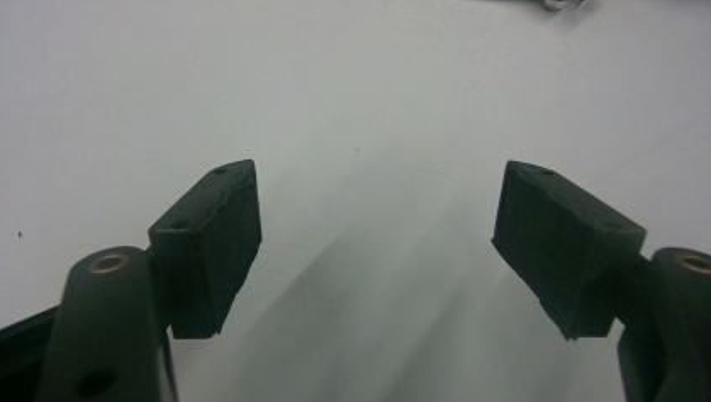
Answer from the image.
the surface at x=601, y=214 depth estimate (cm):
7.6
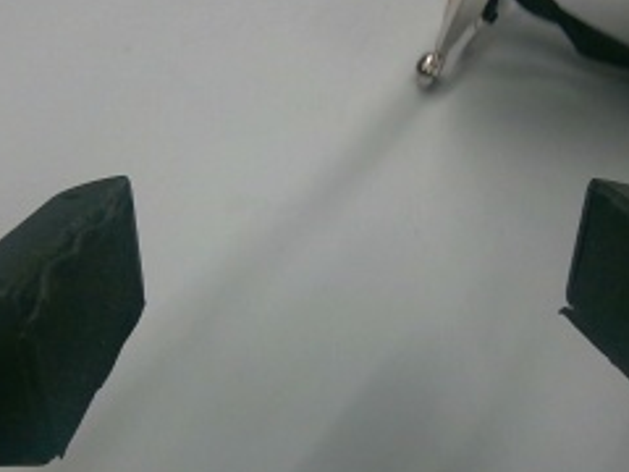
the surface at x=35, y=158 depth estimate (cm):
21.3
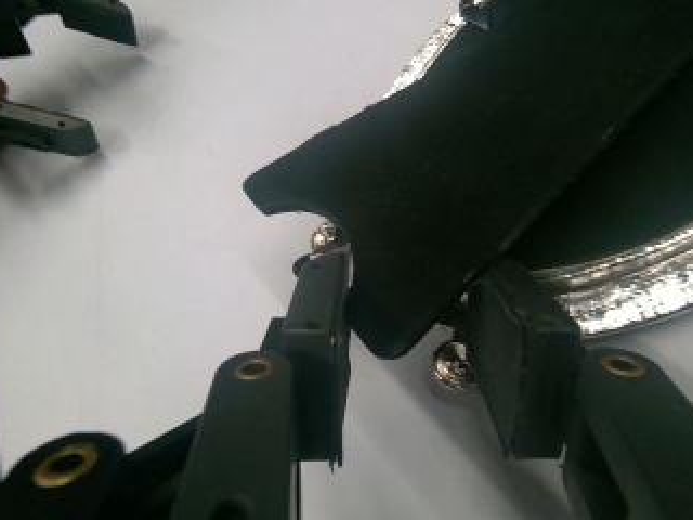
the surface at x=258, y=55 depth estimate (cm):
22.5
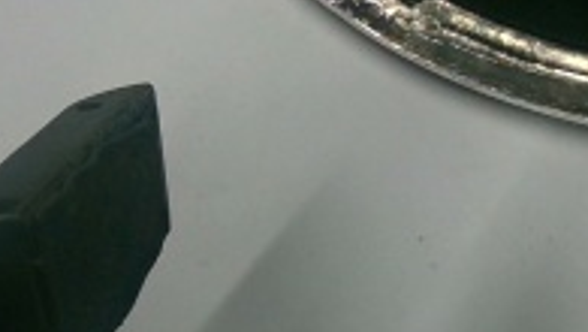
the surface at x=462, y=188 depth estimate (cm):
12.8
